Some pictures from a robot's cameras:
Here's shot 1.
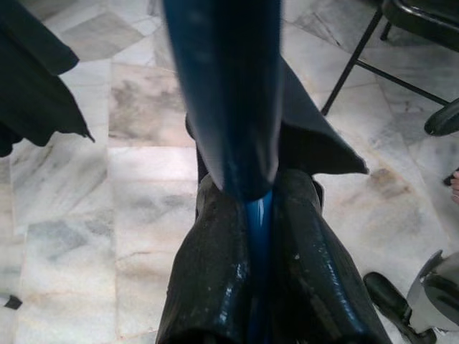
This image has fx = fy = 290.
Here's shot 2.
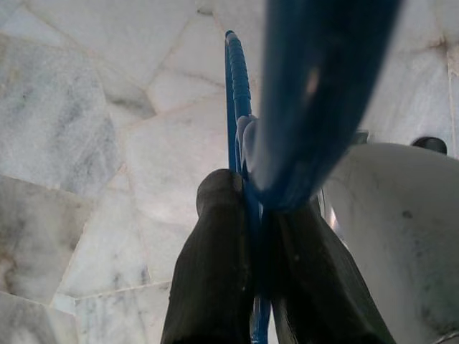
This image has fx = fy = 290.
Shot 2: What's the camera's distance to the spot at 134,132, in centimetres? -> 67.3 centimetres.
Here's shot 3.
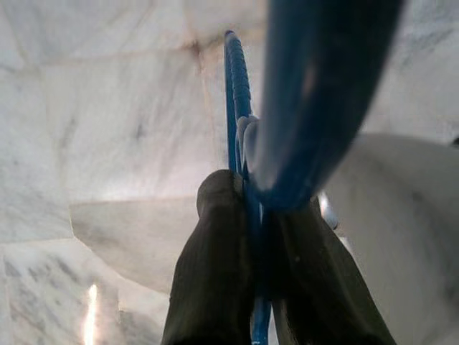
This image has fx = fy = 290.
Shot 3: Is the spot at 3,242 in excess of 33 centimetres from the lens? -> Yes.
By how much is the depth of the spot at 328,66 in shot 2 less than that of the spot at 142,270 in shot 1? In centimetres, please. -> 71.1 centimetres.
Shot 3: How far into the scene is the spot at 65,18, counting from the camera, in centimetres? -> 58.8 centimetres.
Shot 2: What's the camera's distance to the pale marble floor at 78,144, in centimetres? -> 69.8 centimetres.
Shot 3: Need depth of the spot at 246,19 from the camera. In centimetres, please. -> 55.1 centimetres.
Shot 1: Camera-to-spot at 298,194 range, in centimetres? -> 7.1 centimetres.
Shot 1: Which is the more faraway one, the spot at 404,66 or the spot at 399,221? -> The spot at 404,66.
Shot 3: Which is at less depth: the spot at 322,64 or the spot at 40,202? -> The spot at 322,64.
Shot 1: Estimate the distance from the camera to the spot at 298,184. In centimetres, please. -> 7.6 centimetres.
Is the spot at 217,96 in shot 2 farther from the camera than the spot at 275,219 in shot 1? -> Yes.
